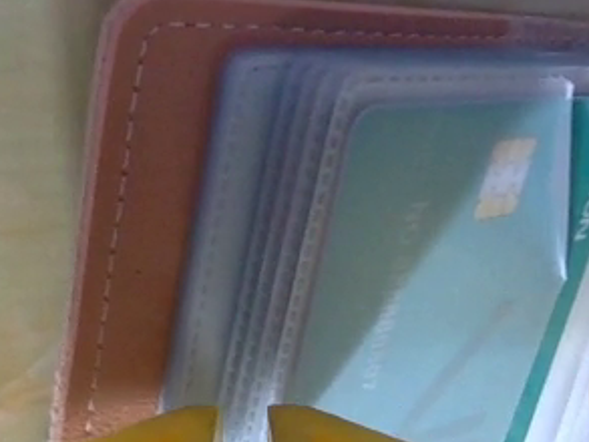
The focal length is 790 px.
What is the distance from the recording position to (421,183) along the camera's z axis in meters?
0.09

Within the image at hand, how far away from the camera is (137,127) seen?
78mm

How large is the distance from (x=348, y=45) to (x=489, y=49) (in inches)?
0.93

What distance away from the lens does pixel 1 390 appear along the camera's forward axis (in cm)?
8.9

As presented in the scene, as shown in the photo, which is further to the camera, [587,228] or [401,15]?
[587,228]

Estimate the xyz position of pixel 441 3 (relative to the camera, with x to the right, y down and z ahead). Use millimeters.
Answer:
(19, -29, 103)

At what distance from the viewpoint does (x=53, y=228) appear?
0.272 feet

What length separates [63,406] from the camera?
9.1 cm

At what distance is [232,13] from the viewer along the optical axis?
0.263 feet

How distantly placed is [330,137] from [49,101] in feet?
0.10

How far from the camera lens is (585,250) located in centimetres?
12.3

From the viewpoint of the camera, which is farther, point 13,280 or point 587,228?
point 587,228

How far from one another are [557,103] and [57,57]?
64 mm

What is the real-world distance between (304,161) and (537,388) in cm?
7.2

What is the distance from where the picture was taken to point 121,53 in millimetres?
75

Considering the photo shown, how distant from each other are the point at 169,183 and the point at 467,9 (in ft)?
0.16

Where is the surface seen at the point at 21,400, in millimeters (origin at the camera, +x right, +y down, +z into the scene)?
(-32, 21, 91)

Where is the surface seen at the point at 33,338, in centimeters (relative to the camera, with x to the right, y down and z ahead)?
(-2.9, 1.3, 8.8)

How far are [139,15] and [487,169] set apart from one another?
0.159ft

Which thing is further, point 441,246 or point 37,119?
point 441,246

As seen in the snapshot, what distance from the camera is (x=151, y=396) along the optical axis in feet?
0.31
